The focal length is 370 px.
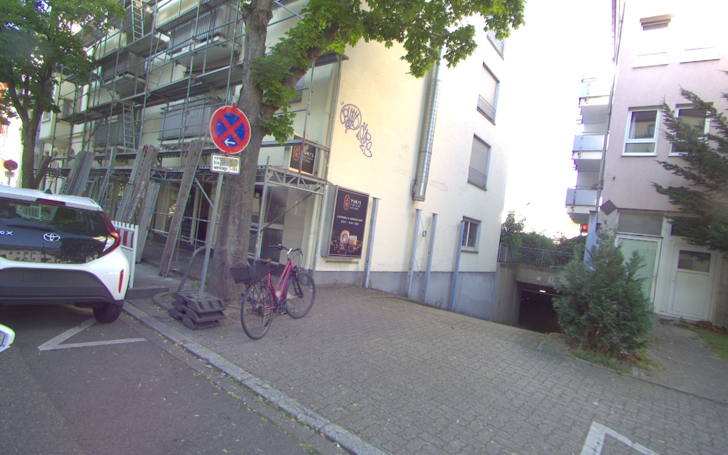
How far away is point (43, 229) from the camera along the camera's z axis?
3.98 m

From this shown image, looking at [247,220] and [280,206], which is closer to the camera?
[247,220]

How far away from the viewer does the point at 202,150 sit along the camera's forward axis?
865 cm

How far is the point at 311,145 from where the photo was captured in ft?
24.6

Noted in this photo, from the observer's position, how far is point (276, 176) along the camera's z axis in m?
7.80

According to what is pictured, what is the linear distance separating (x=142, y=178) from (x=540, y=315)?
28.5 m

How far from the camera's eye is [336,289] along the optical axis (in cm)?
845

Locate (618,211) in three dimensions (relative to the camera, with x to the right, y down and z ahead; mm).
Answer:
(8041, -789, 11876)

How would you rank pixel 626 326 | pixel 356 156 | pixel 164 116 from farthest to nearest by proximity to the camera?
pixel 164 116, pixel 356 156, pixel 626 326

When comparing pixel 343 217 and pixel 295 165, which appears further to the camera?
pixel 343 217

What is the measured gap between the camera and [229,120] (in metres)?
4.88

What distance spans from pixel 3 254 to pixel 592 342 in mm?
7893

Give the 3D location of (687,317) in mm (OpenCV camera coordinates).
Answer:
(9331, 2239, 10841)

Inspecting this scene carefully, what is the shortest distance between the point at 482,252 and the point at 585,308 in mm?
10738

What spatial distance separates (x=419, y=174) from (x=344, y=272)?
3891mm

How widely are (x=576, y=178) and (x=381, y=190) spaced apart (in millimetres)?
16799

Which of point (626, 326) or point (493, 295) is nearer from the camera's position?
point (626, 326)

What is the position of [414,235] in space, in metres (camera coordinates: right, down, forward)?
(1.50, -0.06, 11.47)

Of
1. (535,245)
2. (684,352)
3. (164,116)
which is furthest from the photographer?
(535,245)

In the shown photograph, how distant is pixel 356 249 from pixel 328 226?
3.45 ft

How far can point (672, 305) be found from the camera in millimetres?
11043

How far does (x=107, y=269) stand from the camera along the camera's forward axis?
4.41m

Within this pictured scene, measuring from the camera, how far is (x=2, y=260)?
147 inches
